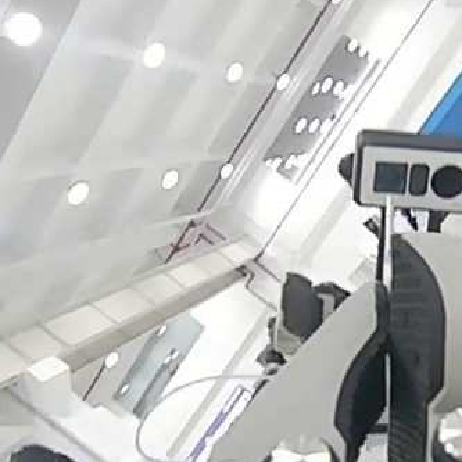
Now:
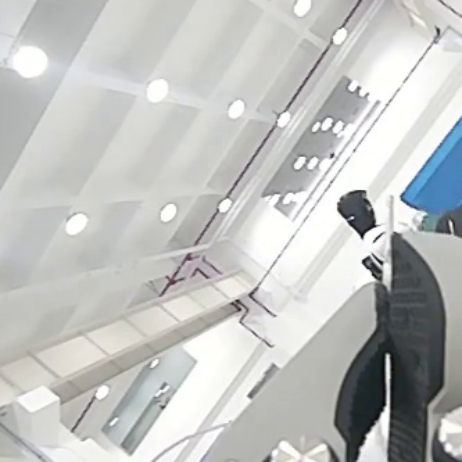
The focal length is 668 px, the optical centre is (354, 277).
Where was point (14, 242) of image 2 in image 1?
[16, 214]
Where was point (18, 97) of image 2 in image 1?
[14, 66]
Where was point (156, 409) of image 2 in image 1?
[166, 375]
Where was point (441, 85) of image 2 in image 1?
[443, 42]
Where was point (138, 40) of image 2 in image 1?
[132, 4]
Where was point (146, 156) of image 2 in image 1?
[145, 123]
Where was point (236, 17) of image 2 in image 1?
out of view
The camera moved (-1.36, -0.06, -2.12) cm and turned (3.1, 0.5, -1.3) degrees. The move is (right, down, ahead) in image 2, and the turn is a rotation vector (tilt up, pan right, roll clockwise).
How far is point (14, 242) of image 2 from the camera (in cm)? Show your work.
Match in image 1: (16, 214)
Lens distortion: too large to triangulate
Depth ≈ 465.2 cm
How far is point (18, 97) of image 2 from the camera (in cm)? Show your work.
Match in image 1: (14, 66)
Lens distortion: too large to triangulate
Depth ≈ 396.3 cm
